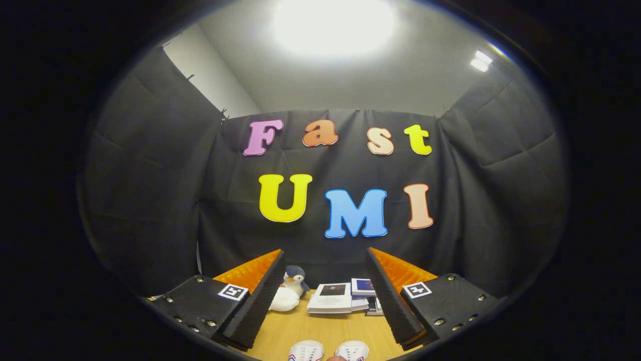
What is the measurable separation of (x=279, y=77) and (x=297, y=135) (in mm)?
1600

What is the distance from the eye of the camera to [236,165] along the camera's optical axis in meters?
1.034

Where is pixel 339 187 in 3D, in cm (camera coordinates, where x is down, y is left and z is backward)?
(0.2, -8.2, -93.2)

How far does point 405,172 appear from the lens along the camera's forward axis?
0.926 m

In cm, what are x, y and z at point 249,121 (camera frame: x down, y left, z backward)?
(-60.4, 60.7, -113.0)

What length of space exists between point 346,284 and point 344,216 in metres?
0.420

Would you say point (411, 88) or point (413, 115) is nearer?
point (413, 115)

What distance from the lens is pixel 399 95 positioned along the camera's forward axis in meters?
1.893

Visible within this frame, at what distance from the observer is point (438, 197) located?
33.59 inches

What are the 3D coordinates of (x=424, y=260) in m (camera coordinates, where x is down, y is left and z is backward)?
(0.512, -0.604, -0.762)

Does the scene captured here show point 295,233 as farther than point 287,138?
No

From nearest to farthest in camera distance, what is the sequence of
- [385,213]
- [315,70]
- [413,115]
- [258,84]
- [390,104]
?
[385,213]
[413,115]
[315,70]
[258,84]
[390,104]

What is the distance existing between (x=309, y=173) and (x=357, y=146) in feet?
1.185

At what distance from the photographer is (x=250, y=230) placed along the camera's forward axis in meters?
0.893

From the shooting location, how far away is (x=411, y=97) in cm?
185.9

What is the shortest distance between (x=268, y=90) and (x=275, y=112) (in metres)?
1.426

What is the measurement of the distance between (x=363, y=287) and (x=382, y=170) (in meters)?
0.733

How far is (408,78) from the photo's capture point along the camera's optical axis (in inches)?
60.87

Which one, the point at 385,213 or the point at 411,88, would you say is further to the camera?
the point at 411,88

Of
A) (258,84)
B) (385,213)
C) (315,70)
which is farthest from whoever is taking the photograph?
(258,84)

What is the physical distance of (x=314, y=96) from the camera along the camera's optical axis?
7.040 ft

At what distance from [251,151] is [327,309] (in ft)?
3.701

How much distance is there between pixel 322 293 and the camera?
0.585m
